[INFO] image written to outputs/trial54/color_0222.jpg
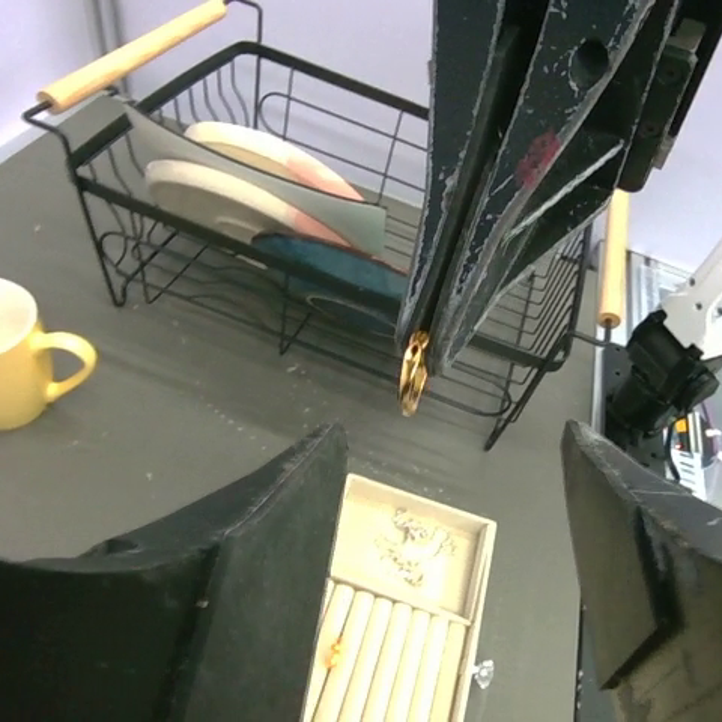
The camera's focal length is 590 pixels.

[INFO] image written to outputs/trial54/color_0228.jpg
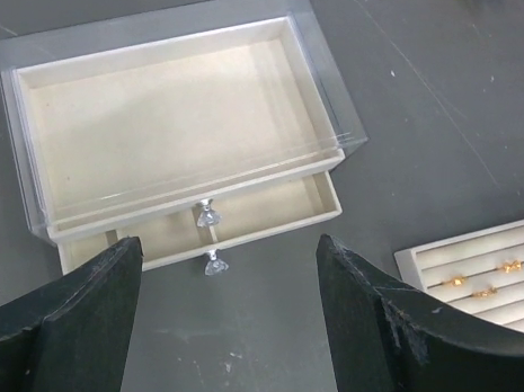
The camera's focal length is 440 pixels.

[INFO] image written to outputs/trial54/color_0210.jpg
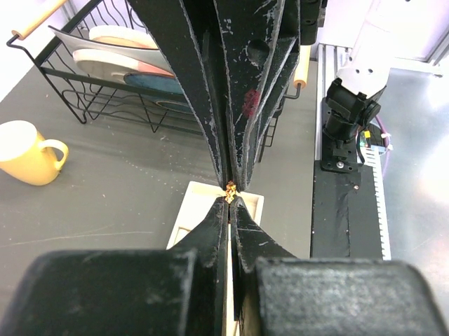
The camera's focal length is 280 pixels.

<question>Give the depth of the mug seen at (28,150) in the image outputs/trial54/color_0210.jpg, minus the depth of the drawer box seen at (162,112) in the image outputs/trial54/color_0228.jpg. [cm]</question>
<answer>6.7 centimeters</answer>
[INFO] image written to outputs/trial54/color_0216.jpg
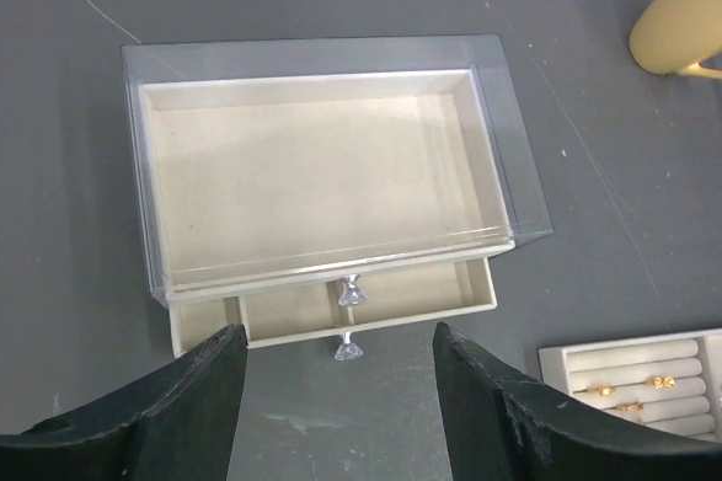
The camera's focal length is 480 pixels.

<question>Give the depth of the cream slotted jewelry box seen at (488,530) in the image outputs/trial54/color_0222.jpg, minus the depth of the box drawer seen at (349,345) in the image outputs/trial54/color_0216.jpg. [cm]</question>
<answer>15.8 centimeters</answer>
